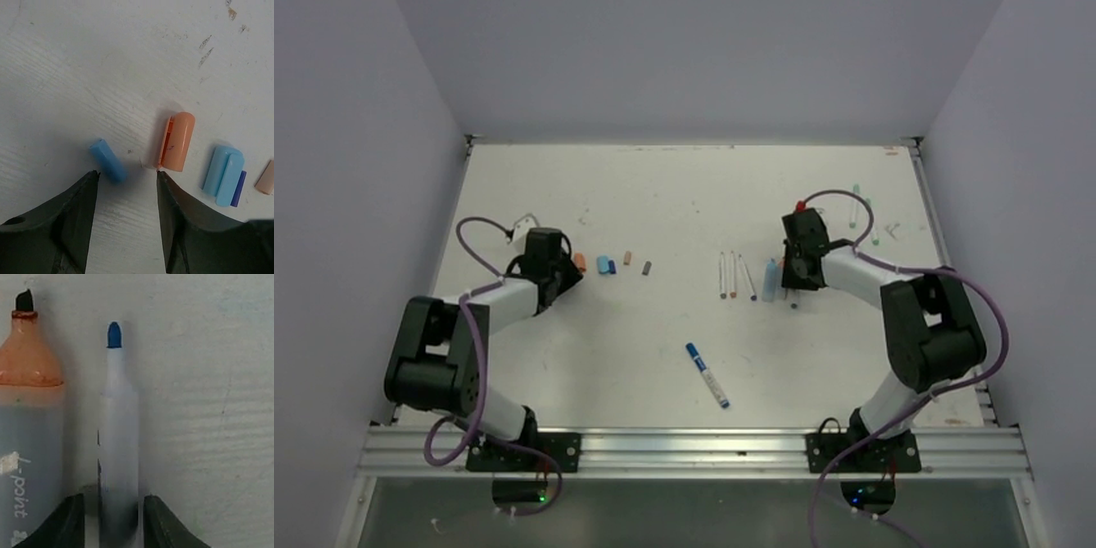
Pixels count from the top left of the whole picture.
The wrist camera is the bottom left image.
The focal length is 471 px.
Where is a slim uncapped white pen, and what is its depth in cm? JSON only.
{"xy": [119, 476], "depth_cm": 14.4}
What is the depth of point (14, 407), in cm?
13.3
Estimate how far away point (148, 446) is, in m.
0.149
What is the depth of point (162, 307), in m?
0.138
